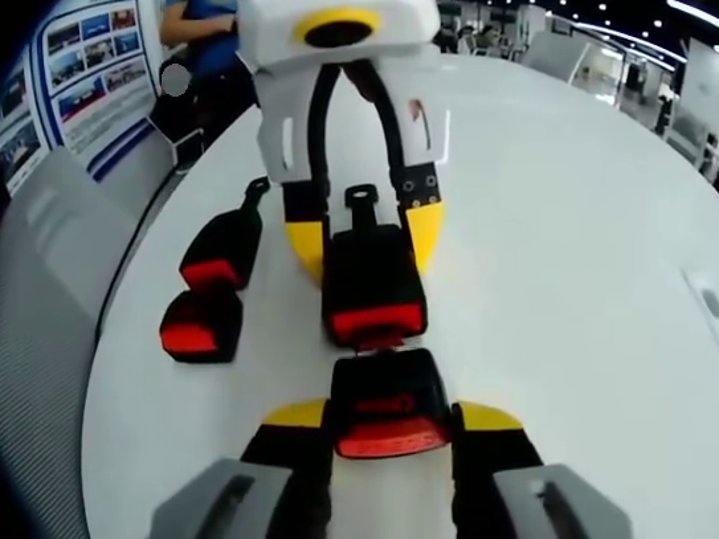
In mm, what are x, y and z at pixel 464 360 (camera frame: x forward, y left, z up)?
(134, -54, -48)

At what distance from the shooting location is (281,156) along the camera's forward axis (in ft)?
0.437

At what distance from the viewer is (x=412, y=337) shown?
14.8cm

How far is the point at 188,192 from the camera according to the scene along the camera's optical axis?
0.317 m

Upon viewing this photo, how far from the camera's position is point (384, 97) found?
0.121m

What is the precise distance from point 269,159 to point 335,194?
0.118m

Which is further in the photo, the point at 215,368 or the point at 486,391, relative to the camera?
the point at 215,368

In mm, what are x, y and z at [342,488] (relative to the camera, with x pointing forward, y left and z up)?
(101, 11, -101)

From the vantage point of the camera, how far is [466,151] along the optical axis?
281 mm

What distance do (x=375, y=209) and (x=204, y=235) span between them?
0.137m

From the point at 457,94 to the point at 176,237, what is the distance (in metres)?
0.540

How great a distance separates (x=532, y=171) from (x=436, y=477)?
11.52 inches

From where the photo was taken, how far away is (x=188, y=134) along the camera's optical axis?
1394 mm

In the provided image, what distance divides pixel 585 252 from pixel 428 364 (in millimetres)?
166

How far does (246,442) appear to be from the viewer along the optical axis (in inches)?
4.68

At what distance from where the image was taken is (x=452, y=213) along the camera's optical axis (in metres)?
0.210

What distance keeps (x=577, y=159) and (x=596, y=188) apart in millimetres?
73

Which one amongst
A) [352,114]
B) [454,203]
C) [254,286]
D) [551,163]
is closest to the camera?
[254,286]

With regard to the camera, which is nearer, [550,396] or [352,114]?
[550,396]

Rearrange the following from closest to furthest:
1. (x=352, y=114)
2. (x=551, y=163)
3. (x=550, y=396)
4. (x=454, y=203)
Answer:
(x=550, y=396), (x=454, y=203), (x=551, y=163), (x=352, y=114)

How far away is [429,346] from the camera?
0.143 metres

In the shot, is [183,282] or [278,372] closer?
[278,372]

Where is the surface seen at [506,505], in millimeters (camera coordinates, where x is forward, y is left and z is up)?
(40, -32, -54)
